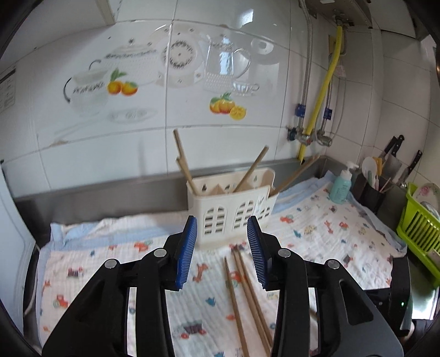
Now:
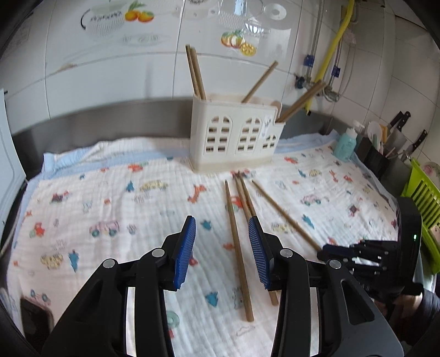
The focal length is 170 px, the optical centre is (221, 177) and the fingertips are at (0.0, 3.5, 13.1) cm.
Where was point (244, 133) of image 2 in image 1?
[239, 215]
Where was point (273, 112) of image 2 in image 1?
[266, 190]
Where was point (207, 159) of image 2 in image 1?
[206, 240]
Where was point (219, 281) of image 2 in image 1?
[225, 344]
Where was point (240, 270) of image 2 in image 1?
[240, 335]
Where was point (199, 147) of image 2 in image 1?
[198, 232]
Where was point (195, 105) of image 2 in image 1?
[190, 195]
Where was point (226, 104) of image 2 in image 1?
[219, 196]
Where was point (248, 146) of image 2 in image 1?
[243, 223]
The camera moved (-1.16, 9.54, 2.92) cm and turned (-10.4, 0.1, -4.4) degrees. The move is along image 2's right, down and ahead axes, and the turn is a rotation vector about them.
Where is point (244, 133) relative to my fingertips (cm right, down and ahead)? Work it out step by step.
In image 1: (239, 215)
Lens distortion: small
Without the rotation = (239, 215) rotated by (10.4, -0.1, 4.4) degrees = (237, 185)
Parallax in y = 185 − 133 = 52 px
Pixels from centre = 185 − 177 = 8 px
Depth = (focal length × move down − pixels from centre × move ahead) ÷ parallax = (170 × 9.54 − 8 × 2.92) ÷ 52 = (1621.8 − 23.36) ÷ 52 = 1598.44 ÷ 52 = 30.7 cm
Right of the camera ≈ 4.2 cm
Down from the camera ≈ -8.2 cm
Offset = (right, down, depth) − fingertips = (4.2, -8.2, 30.7) − (0.0, 3.5, 13.1) = (4.2, -11.7, 17.6) cm
Between the fingers? no
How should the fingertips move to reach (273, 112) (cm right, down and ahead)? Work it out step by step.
In image 1: (266, 190)
Lens distortion: too large to triangulate
Depth by eye ≈ 28.9 cm
Right of the camera ≈ 9.6 cm
Down from the camera ≈ -12.2 cm
Offset = (right, down, depth) − fingertips = (9.6, -12.2, 28.9) − (0.0, 3.5, 13.1) = (9.6, -15.7, 15.8) cm
Between the fingers? no
